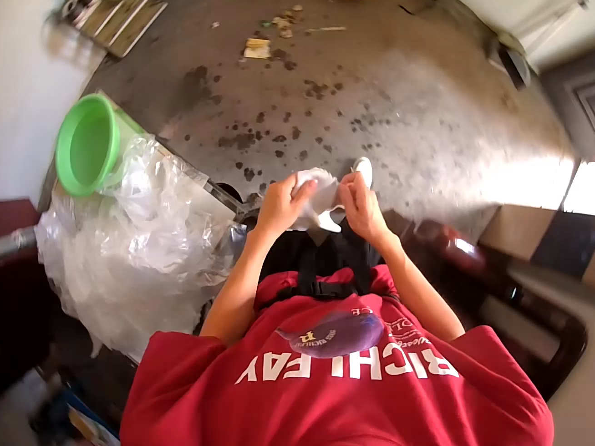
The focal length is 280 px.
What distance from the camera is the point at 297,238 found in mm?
673

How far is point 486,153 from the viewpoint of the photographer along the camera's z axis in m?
1.247

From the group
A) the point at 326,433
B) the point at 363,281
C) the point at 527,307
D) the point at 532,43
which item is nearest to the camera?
the point at 326,433

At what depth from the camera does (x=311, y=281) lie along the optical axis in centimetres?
49.3

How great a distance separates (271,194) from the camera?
49.2cm

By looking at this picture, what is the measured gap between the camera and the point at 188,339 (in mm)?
369

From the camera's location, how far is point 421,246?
92.2 cm

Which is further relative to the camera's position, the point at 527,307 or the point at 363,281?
the point at 527,307

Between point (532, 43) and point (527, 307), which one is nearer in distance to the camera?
point (527, 307)

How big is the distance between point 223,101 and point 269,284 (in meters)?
1.125

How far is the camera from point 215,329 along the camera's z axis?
400 mm

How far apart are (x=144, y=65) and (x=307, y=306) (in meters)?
1.555

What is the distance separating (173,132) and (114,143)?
0.667 m

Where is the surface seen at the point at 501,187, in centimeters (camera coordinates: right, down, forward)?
(113.2, -19.6, 124.8)

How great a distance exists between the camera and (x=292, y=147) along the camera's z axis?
1.335 metres

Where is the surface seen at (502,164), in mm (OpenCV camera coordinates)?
(1136, -330, 1229)

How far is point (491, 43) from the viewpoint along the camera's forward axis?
1077mm

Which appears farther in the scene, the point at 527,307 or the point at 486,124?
the point at 486,124

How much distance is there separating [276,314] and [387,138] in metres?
1.166

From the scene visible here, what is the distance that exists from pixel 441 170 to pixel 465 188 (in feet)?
0.572

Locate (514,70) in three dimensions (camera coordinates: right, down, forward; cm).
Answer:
(120.0, -88.1, 105.2)

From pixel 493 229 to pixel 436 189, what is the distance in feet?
1.263

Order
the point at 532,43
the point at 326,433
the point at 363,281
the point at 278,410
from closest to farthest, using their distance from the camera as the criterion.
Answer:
the point at 326,433 < the point at 278,410 < the point at 363,281 < the point at 532,43
